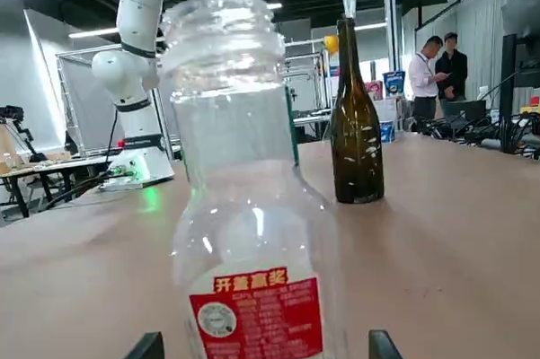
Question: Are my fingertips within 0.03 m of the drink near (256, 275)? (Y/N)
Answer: N

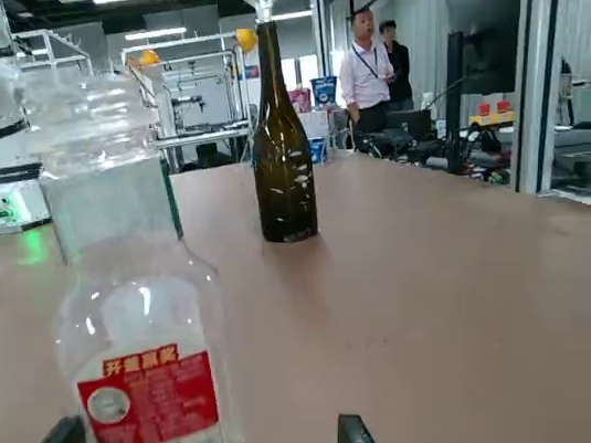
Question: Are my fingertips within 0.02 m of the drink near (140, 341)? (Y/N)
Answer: N

